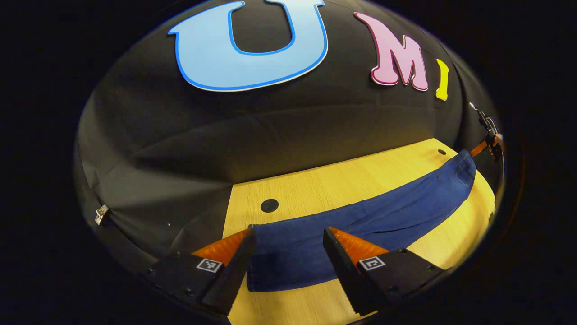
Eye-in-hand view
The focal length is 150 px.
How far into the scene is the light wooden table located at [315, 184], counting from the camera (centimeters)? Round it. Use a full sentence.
The estimated depth of the light wooden table located at [315, 184] from the camera is 43cm.
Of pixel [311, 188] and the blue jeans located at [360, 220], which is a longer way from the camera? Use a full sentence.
Out of pixel [311, 188] and the blue jeans located at [360, 220], the one further from the camera is pixel [311, 188].
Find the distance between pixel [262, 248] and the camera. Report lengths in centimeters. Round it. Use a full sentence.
Pixel [262, 248] appears at a camera distance of 28cm.
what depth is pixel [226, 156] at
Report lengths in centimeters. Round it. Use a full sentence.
The range from the camera to pixel [226, 156] is 35cm.
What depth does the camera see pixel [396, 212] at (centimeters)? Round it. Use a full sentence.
The distance from the camera to pixel [396, 212] is 28cm.
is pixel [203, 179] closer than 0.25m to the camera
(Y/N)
N
